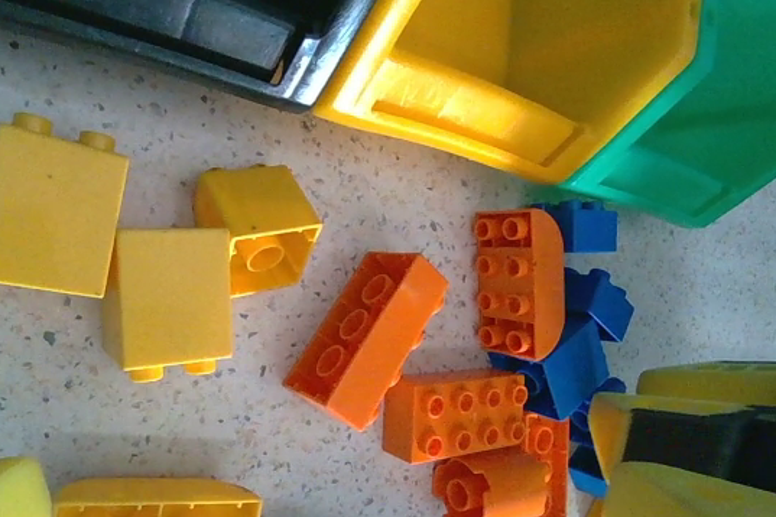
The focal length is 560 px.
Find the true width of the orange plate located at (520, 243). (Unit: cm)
3.5 cm
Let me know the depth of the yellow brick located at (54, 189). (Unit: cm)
14.0 cm
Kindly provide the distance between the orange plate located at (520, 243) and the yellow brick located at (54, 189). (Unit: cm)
18.0 cm
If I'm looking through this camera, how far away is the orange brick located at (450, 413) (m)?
0.228 m
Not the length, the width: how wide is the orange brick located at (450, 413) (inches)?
1.3 in
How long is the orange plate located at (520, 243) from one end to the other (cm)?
6.3 cm
